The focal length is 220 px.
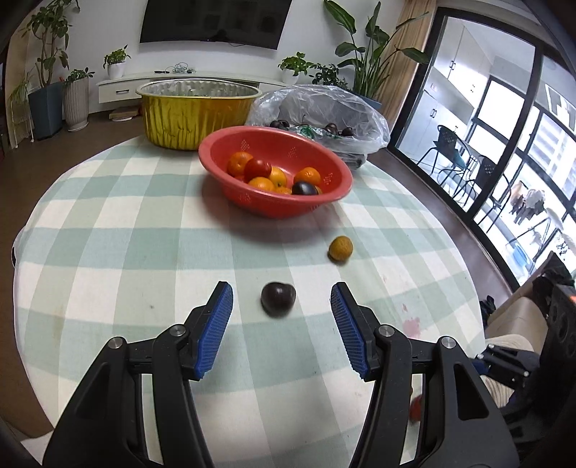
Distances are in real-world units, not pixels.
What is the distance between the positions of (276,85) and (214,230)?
2001 mm

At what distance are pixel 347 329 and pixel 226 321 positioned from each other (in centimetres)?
6.2

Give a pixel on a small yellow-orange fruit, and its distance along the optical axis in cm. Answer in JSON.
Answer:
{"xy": [340, 247], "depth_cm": 22.8}

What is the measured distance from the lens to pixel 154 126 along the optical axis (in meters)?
0.298

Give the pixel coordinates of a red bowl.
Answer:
[335, 180]

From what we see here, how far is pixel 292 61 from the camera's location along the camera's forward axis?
5.332ft

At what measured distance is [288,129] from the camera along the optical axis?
0.371m

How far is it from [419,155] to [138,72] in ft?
11.476

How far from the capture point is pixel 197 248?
20.6cm

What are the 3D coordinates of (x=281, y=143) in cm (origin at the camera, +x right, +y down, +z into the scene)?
(0.0, -14.0, 33.9)

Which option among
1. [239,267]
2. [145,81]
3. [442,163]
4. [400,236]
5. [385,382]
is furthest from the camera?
[442,163]

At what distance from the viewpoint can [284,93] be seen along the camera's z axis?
0.361 metres

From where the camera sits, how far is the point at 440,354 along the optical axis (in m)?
0.057

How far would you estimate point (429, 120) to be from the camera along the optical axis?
2.260 meters

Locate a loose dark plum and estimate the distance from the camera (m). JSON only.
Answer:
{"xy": [278, 298], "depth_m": 0.170}

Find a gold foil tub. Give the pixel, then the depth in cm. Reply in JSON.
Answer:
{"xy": [194, 115], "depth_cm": 28.7}

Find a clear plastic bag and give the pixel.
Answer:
[324, 108]

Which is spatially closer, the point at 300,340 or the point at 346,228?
the point at 300,340

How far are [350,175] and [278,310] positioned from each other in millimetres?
197

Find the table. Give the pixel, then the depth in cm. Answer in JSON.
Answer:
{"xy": [144, 234], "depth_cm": 19.9}

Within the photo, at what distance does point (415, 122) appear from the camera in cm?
226.6

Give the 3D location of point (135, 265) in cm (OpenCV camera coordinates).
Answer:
(-13.4, 3.2, 17.2)

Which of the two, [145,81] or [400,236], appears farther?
[145,81]
